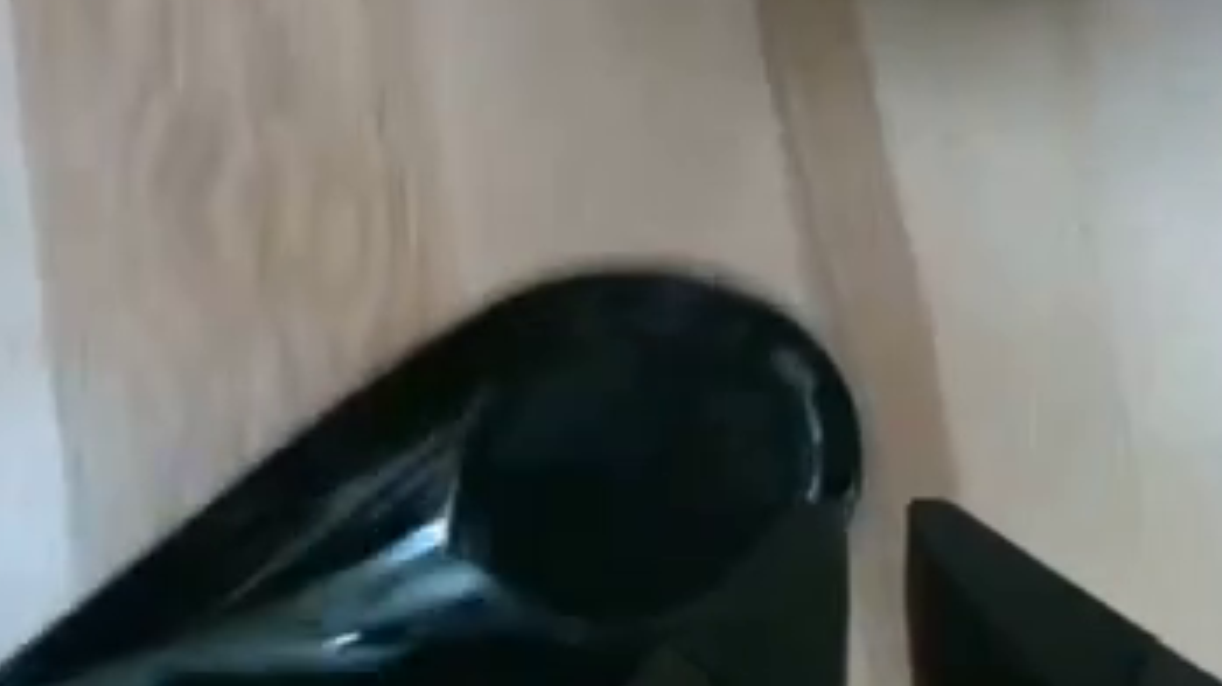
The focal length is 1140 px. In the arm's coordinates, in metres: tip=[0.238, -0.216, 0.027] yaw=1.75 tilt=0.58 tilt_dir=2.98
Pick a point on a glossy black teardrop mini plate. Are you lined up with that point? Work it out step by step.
Glossy black teardrop mini plate: at (446, 565)
Where the gripper would land: (795, 566)
Error right in the image: about -0.043 m
Error up in the image: about 0.001 m
Image right, in the arm's axes = (cos(yaw), sin(yaw)) = (cos(1.75), sin(1.75)) = (-0.178, 0.984)
Image up, in the arm's axes = (-sin(yaw), cos(yaw)) = (-0.984, -0.178)
Move = error right * image right + error up * image up = -0.043 * (-0.178, 0.984) + 0.001 * (-0.984, -0.178) = (0.007, -0.042) m
Target = tip + move = (0.238, -0.216) + (0.007, -0.042) = (0.245, -0.258) m
Distance to move = sqrt(0.007^2 + (-0.042)^2) = 0.043 m
Lined up (within 0.02 m)? 0.043 >= 0.02, so no
